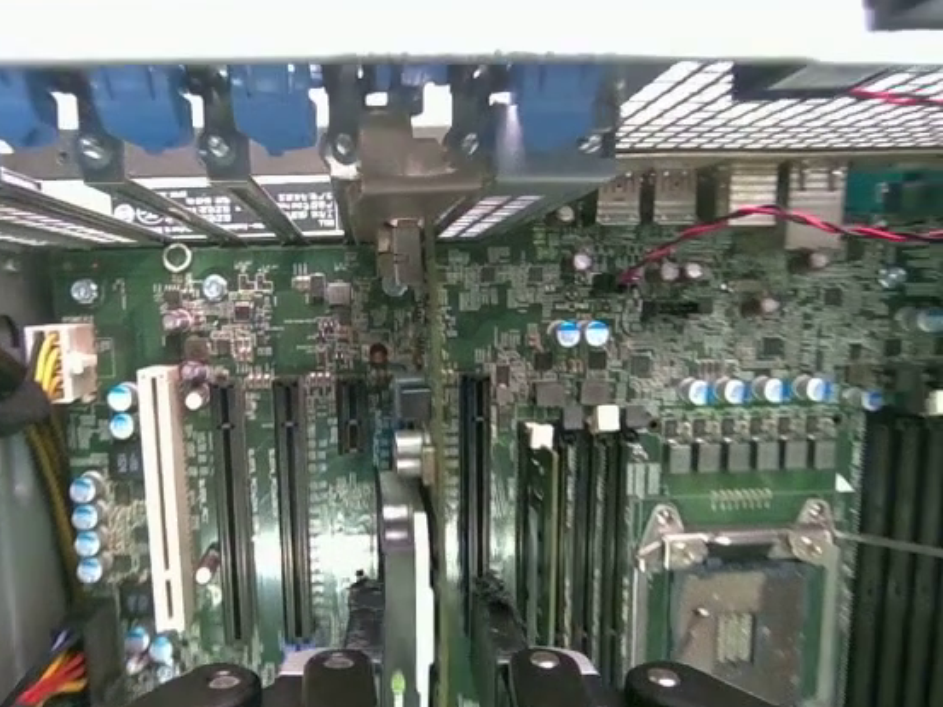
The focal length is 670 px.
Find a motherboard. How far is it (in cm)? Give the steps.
Position in the image: (638, 455)
Opposite edges: (82, 538), (863, 461)
Apparent size = √((863 − 82)² + (538 − 461)²) = 785 px
True size ≈ 26.9 cm
Distance = focal length × true size ÷ apparent size = 670 × 26.9 ÷ 785 = 23.0 cm
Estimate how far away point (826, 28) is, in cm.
7.1
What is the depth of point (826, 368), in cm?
23.1
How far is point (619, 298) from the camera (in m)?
0.223
